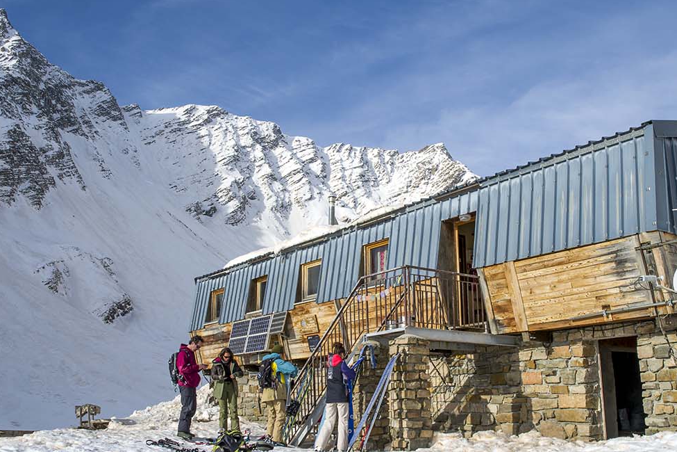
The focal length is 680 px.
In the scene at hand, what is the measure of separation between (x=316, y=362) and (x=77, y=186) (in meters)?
72.0

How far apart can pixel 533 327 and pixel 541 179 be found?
301cm

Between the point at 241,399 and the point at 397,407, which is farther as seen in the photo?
the point at 241,399

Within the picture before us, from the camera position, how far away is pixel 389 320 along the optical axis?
49.7 ft

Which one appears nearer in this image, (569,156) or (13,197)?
(569,156)

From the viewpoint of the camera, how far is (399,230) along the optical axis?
1701 cm

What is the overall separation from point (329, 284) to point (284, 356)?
9.50ft

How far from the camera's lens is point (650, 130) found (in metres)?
12.1

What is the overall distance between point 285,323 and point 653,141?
11955 mm

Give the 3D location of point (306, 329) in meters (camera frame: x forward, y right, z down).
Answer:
(19.74, -0.90, 2.98)

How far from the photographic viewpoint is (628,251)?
1180 centimetres

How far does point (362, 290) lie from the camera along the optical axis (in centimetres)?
1745

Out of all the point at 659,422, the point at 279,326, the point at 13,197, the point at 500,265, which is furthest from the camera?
the point at 13,197

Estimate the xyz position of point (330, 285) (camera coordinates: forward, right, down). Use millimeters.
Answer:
(18895, -213, 1638)

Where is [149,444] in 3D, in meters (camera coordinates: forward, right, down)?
(10.61, -2.85, 3.30)

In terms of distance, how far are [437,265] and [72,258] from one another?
56.1m

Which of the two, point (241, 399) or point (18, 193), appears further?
point (18, 193)

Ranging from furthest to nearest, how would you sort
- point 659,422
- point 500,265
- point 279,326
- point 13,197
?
point 13,197
point 279,326
point 500,265
point 659,422

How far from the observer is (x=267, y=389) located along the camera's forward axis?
14.8m

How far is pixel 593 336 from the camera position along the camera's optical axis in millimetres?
12818

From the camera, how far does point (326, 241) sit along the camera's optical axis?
19.7 m

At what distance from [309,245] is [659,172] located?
10.9m

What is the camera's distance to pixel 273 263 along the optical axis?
22.0 m
